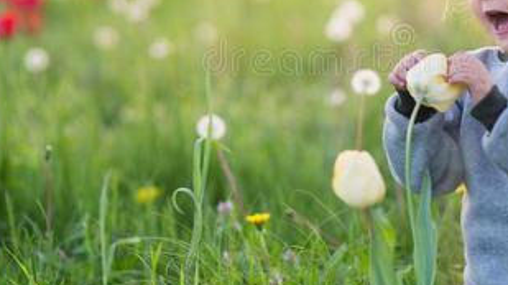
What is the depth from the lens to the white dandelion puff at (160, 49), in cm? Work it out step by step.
Opposite edges: (148, 49), (172, 49)
Real span parallel to the image plane ≈ 9.3 cm
Span in the image = 172 − 148 = 24 px
Focal length ≈ 890 px
Distance = focal length × real span / span in the image = 890 × 9.3 / 24 = 344.9 cm
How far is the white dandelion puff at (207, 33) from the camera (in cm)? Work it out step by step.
Opposite edges: (194, 33), (217, 33)
Real span parallel to the image plane ≈ 12.1 cm
Span in the image = 217 − 194 = 23 px
Distance = focal length × real span / span in the image = 890 × 12.1 / 23 = 468.2 cm
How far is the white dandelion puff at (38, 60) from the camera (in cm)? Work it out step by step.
Opposite edges: (23, 60), (49, 60)
Real span parallel to the image plane ≈ 10.4 cm
Span in the image = 49 − 23 = 26 px
Distance = focal length × real span / span in the image = 890 × 10.4 / 26 = 356.0 cm
